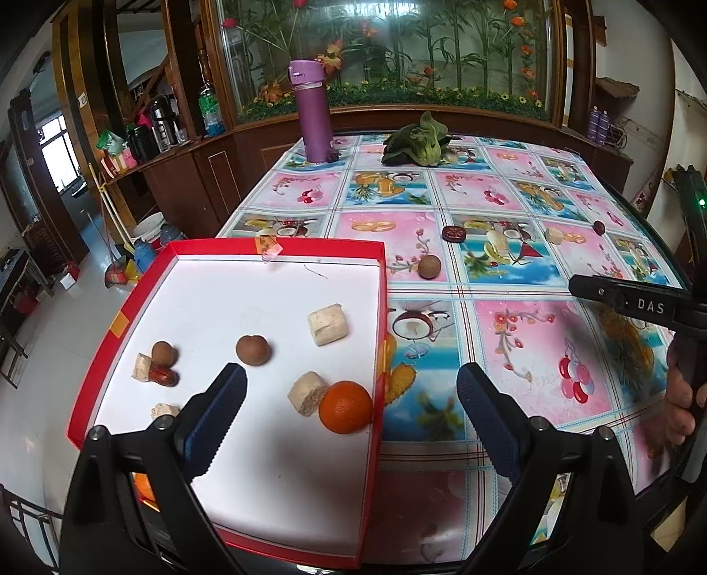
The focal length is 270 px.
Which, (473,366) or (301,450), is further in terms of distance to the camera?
(301,450)

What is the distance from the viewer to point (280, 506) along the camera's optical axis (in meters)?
0.125

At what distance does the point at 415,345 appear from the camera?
210 millimetres

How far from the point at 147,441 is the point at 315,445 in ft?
0.398

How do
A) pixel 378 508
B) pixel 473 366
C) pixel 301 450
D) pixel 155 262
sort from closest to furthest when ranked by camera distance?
1. pixel 473 366
2. pixel 378 508
3. pixel 301 450
4. pixel 155 262

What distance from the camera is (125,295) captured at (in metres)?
1.462

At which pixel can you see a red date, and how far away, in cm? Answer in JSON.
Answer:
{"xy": [165, 376], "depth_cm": 17.5}

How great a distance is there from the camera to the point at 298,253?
0.908 ft

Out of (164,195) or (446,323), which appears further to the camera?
(164,195)

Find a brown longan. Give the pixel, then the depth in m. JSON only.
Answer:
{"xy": [162, 353], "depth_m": 0.185}

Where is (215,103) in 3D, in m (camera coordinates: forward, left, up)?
(1.027, 0.696, 0.973)

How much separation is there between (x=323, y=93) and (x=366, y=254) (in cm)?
37.7

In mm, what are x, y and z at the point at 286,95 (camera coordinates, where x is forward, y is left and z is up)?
(1081, 324, 984)

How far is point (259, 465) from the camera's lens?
144 mm

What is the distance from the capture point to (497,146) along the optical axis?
1.657ft

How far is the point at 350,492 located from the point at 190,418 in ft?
0.377

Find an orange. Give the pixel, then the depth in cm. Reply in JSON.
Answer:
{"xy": [345, 407], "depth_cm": 14.7}

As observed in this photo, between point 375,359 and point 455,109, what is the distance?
1.334 meters

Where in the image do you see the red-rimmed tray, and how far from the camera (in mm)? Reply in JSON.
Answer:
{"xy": [169, 298], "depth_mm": 252}

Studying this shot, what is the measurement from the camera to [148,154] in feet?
3.642

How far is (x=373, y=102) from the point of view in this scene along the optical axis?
1.107 metres
